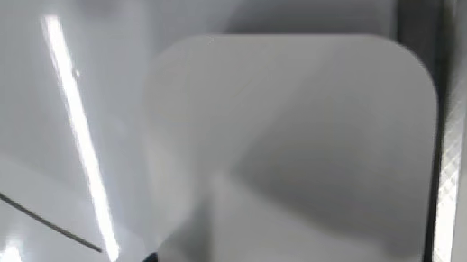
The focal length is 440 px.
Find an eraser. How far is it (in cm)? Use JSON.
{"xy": [293, 232], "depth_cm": 9.7}
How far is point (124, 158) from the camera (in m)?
0.13
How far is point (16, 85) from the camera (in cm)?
12.5
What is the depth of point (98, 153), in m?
0.13
